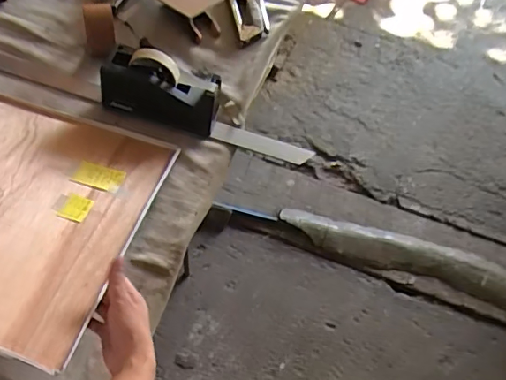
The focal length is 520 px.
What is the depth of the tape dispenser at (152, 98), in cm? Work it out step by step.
Opposite edges: (100, 68), (218, 106)
Real size: about 21.1 cm
Size in pixels = sqrt((218 - 100)^2 + (106 - 68)^2) = 124 px
Depth = focal length * real size / size in pixels = 520 * 21.1 / 124 = 88.5 cm
